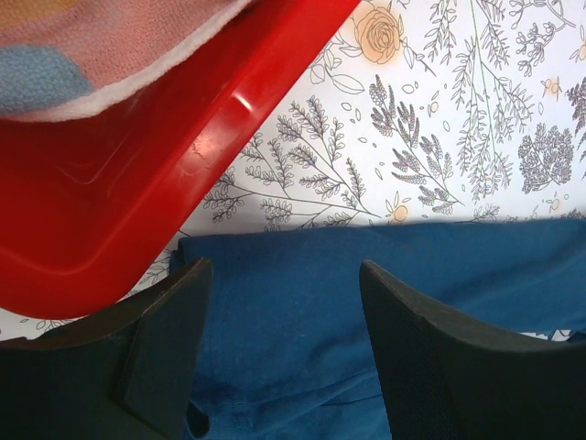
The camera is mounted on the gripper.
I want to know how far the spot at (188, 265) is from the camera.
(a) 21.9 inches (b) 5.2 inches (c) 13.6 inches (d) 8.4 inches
(b)
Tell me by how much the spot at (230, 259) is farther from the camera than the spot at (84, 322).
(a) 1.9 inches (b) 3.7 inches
(b)
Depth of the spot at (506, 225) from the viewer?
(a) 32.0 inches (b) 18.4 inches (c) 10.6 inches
(c)
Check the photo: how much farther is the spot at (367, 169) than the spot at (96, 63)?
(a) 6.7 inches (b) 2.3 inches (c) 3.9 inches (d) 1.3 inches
(c)
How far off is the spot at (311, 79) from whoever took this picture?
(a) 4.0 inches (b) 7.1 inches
(b)
